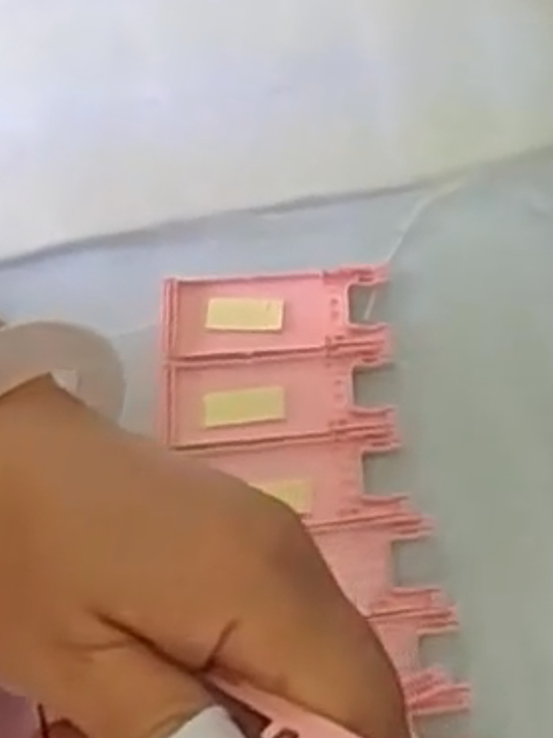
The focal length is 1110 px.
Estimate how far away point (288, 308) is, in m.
0.510
